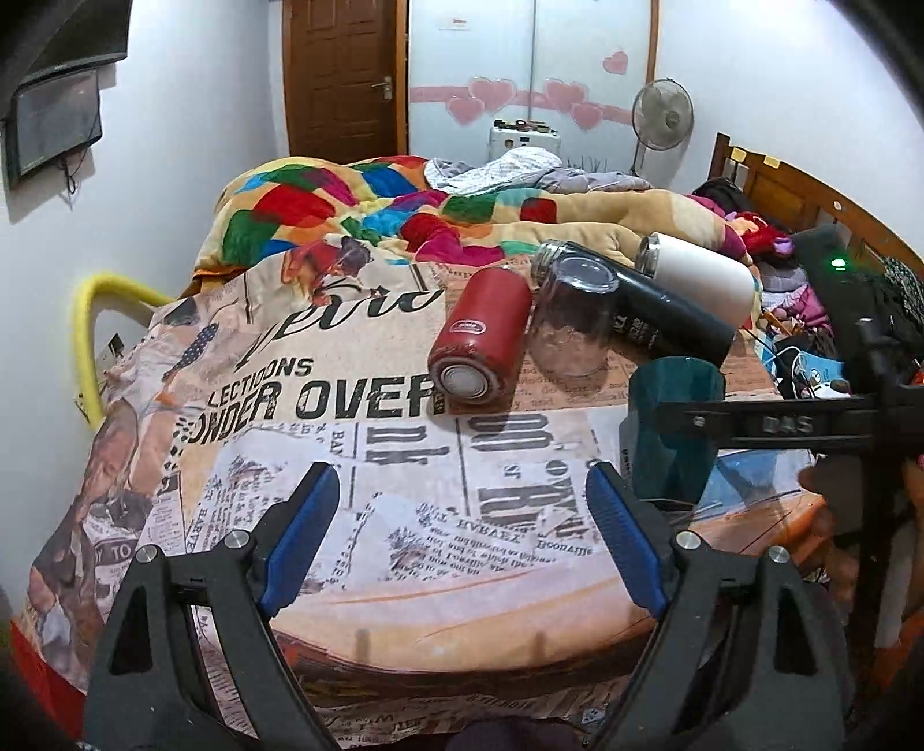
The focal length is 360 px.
Prompt: If y grows downward from the top of the photo, does the dark teal cup have a bigger y than the red bottle located at column 476, row 353?
Response: yes

Prompt: Counting sideways only, which of the red bottle located at column 476, row 353 or the dark teal cup sits farther from the right side of the frame?
Response: the red bottle

Prompt: If the camera image were flipped horizontally, on which side of the dark teal cup would the red bottle located at column 476, row 353 appear, left or right?
Response: right

